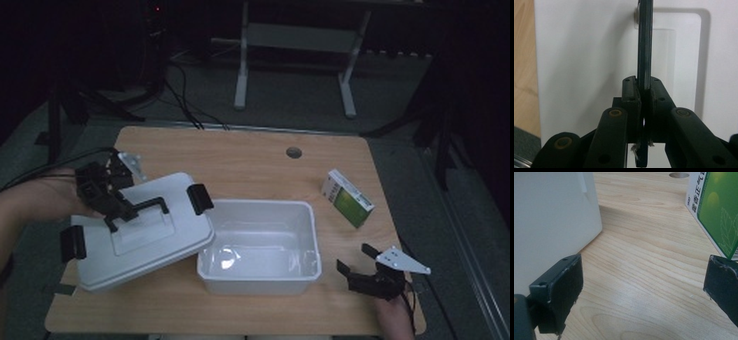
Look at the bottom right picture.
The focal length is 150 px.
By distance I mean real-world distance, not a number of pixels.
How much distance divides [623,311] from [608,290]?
0.087ft

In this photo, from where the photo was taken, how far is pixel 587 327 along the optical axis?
0.128 metres

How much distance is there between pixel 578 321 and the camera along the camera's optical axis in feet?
0.435

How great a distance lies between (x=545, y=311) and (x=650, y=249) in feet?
0.482

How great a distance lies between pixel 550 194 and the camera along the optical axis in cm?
13.3

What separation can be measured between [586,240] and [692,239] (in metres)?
0.137

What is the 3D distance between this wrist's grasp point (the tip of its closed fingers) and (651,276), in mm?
54

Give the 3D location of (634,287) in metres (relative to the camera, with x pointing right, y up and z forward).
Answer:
(0.008, -0.032, 0.152)

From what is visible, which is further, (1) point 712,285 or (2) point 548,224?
(2) point 548,224

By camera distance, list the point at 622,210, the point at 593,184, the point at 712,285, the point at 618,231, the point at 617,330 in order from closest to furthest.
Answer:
the point at 712,285
the point at 617,330
the point at 593,184
the point at 618,231
the point at 622,210

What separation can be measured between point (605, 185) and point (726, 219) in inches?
11.37

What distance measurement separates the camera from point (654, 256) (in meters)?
0.182

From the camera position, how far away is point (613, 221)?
0.803ft

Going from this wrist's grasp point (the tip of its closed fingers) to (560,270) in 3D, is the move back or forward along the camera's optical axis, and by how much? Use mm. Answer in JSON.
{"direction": "back", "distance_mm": 40}

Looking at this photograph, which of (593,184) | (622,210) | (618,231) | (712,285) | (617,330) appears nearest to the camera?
(712,285)

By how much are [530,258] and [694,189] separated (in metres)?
0.226

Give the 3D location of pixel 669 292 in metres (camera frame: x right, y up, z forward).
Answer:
(0.041, -0.035, 0.145)

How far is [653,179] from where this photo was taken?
1.199 ft

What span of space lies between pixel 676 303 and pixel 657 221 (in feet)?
0.448

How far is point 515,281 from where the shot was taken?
132 millimetres

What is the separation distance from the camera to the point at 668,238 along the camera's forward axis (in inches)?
8.05

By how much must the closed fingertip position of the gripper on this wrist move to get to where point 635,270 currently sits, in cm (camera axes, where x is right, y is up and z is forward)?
(0.0, -0.9, 5.6)

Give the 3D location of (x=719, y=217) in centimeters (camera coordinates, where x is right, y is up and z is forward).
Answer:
(10.4, 4.3, 16.5)

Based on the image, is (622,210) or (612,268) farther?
(622,210)

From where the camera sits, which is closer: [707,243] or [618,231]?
[707,243]

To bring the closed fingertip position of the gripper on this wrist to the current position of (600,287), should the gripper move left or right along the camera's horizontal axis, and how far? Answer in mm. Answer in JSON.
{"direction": "left", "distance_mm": 37}

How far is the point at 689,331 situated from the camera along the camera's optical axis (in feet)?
0.392
